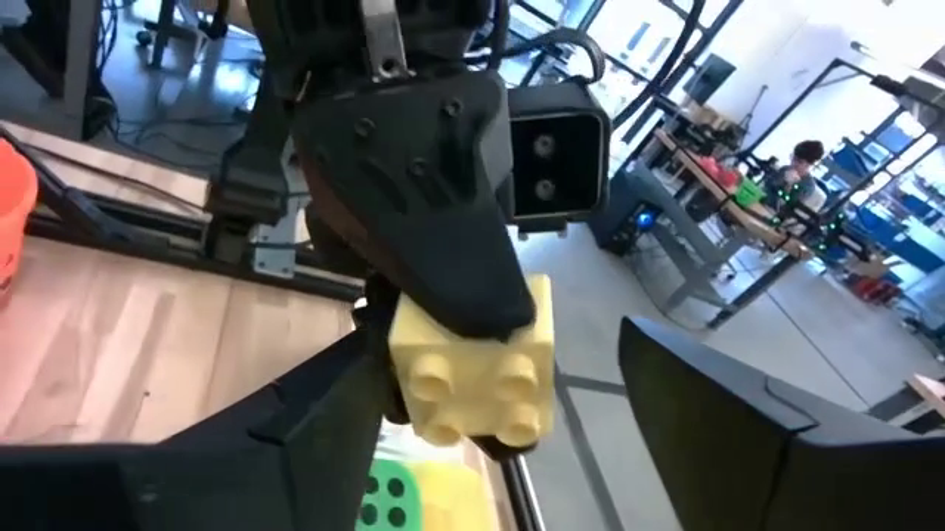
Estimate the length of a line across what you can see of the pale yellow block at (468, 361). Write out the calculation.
Real span: about 3.1 cm
Endpoints: (393, 361), (552, 361)
Span in the image = 552 - 393 = 159 px
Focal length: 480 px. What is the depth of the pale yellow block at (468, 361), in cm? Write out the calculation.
Distance from the camera = focal length * real span / span in the image = 480 * 3.1 / 159 = 9.4 cm
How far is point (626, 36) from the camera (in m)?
4.50
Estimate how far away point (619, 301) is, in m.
3.11
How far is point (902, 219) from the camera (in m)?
4.63
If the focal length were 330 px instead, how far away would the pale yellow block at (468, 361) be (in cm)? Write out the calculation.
Distance from the camera = focal length * real span / span in the image = 330 * 3.1 / 159 = 6.4 cm
